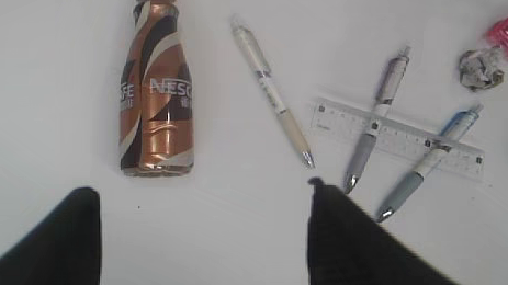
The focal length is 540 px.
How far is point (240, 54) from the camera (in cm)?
47.9
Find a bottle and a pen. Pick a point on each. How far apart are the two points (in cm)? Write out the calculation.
Bottle: pixel (157, 87), depth: about 40.3 cm
Pen: pixel (245, 40), depth: about 47.2 cm
Gap across the image: about 8.3 cm
Depth gap = 47.2 - 40.3 = 6.9 cm
Total distance = sqrt(gap across the image^2 + depth gap^2) = sqrt(8.3^2 + 6.9^2) = 10.8 cm
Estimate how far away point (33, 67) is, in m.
0.446
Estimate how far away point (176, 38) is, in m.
0.430
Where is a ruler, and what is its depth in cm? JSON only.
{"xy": [338, 122], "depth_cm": 47.9}
